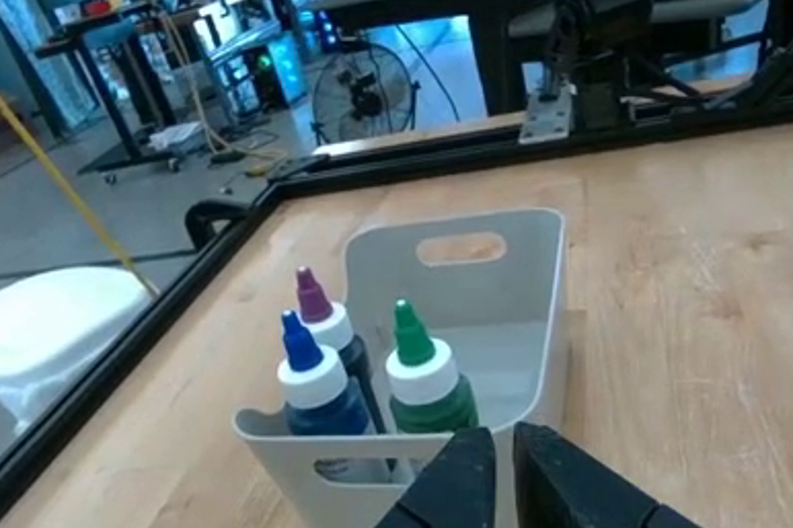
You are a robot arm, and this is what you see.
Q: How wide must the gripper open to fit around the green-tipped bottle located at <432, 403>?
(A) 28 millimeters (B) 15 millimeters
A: (A) 28 millimeters
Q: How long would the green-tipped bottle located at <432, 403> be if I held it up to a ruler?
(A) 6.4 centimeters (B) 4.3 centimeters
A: (B) 4.3 centimeters
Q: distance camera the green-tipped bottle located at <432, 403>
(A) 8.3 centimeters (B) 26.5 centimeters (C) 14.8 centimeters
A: (B) 26.5 centimeters
